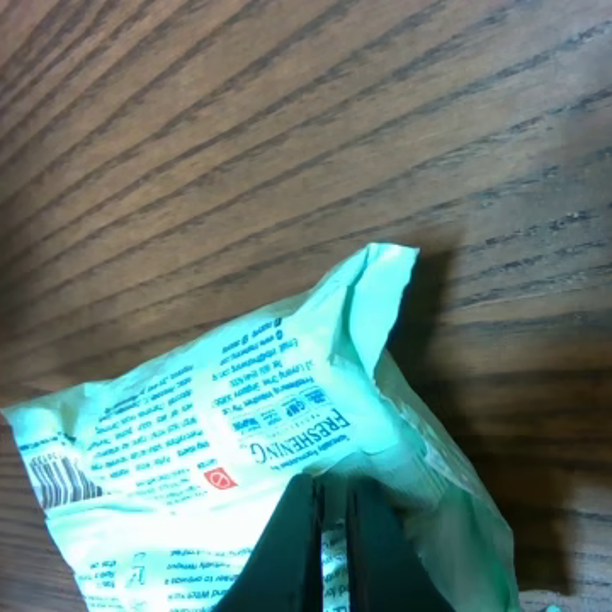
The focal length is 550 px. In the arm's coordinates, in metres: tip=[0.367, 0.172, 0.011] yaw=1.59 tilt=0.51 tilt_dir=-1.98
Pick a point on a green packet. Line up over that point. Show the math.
Green packet: pixel (165, 449)
Going straight down, the gripper lands at: (350, 505)
Offset right in the image ≈ -0.036 m
Offset up in the image ≈ 0.005 m
Image right, in the arm's axes = (cos(yaw), sin(yaw)) = (cos(1.59), sin(1.59)) = (-0.019, 1.000)
Image up, in the arm's axes = (-sin(yaw), cos(yaw)) = (-1.000, -0.019)
Move = offset right × image right + offset up × image up = -0.036 × (-0.019, 1.000) + 0.005 × (-1.000, -0.019) = (-0.004, -0.036) m
Target = tip + move = (0.367, 0.172) + (-0.004, -0.036) = (0.363, 0.136) m
Distance to move = √((-0.004)² + (-0.036)²) = 0.036 m
Lined up before moving (within 0.02 m)? 0.036 ≥ 0.02, so no
